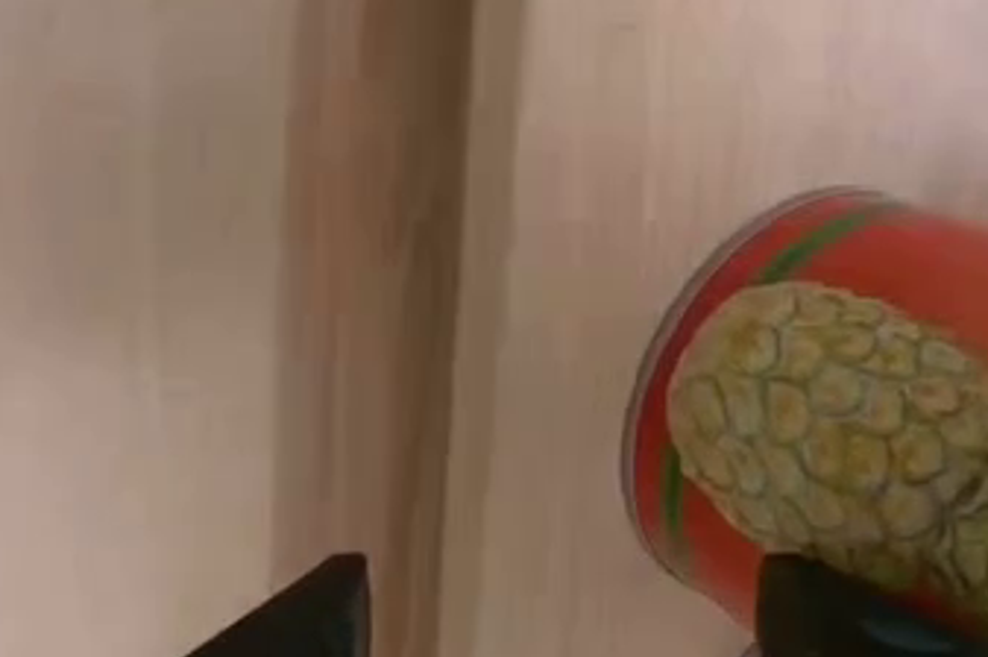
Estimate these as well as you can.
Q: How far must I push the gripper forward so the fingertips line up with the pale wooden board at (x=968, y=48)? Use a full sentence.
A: Looking down the gripper's axis, the fingertips are behind the pale wooden board at (x=968, y=48) by 5.4 cm.
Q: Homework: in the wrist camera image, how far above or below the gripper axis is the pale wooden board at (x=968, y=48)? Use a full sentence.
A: The up/down move of the end effector in its own frame that lines it up with the pale wooden board at (x=968, y=48) is 5.9 cm up.
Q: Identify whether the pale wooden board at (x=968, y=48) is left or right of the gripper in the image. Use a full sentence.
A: Measured against the claw, the pale wooden board at (x=968, y=48) lies right.
